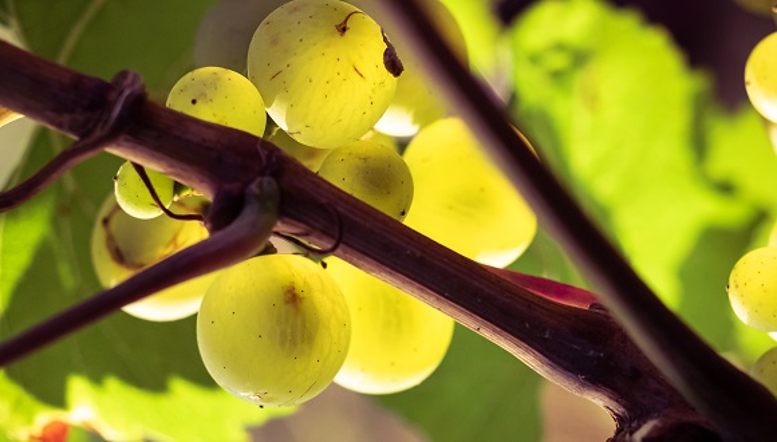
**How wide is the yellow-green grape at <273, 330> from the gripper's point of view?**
1.6 centimetres

